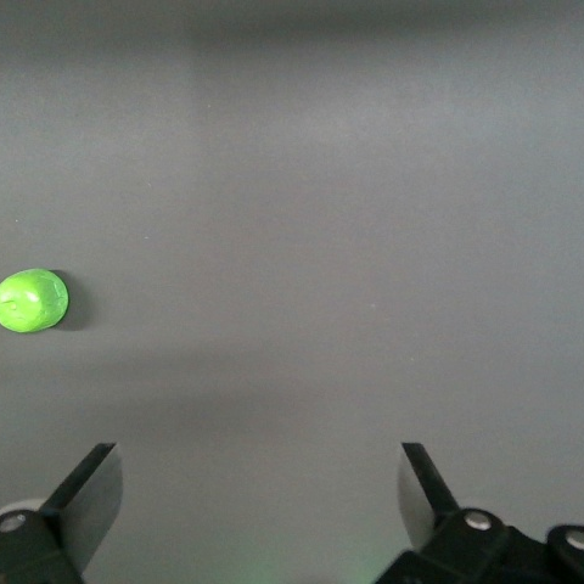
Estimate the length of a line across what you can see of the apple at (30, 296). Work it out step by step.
Physical size ≈ 7.5 cm
Opposite edges: (30, 269), (30, 332)
Apparent size = 332 − 269 = 63 px
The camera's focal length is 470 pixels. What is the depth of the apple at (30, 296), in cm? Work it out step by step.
Distance = focal length × physical size ÷ apparent size = 470 × 7.5 ÷ 63 = 56.0 cm
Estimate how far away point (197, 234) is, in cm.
57.9
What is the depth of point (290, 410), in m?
0.618
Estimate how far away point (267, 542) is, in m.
0.654
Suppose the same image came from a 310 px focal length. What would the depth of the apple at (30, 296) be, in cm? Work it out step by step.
Distance = focal length × physical size ÷ apparent size = 310 × 7.5 ÷ 63 = 36.9 cm
